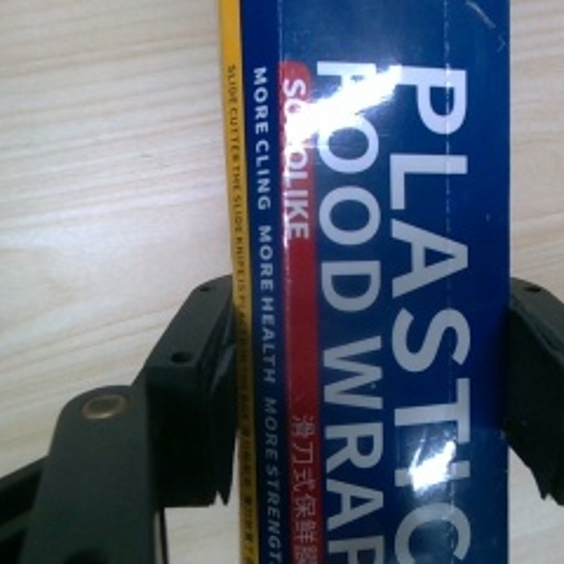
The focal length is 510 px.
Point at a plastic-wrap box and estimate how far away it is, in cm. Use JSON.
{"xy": [367, 121], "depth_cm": 8.1}
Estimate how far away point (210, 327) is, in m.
0.08
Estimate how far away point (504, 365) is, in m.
0.09
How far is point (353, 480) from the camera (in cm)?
8.4
